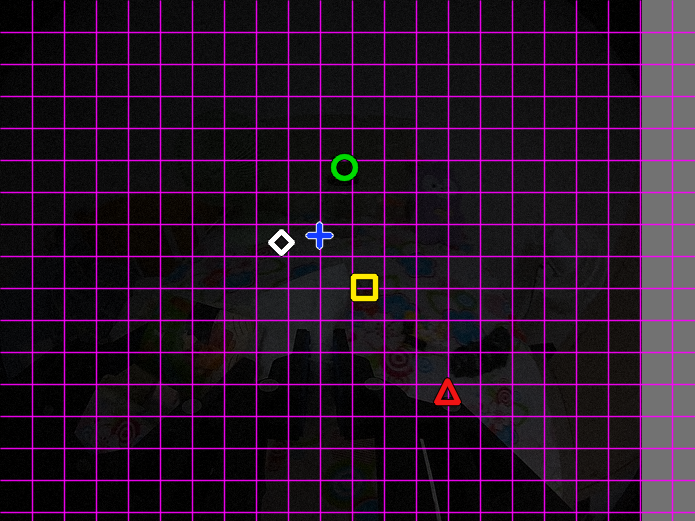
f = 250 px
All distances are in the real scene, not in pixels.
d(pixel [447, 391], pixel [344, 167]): 17.9 inches
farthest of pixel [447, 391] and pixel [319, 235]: Pixel [319, 235]
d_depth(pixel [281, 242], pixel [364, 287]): 5.7 inches
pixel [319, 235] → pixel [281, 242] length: 3.7 inches
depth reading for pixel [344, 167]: 19.2 inches
